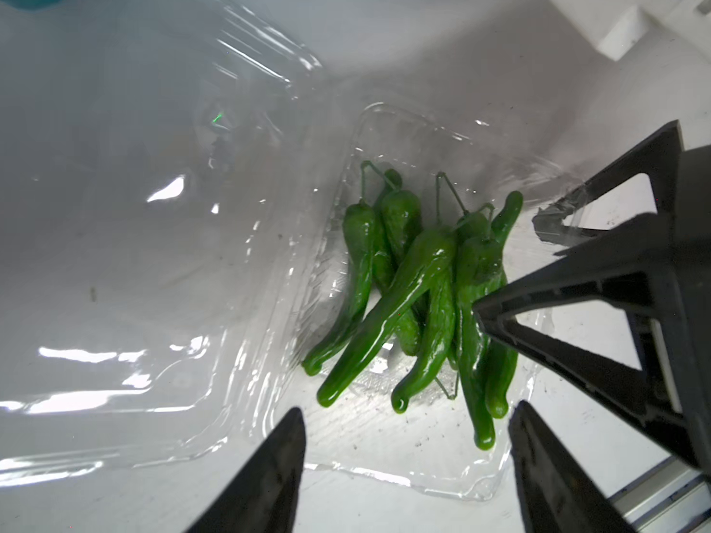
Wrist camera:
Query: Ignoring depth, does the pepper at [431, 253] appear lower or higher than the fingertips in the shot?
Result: Higher
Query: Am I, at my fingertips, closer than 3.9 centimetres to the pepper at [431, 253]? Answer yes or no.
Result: No
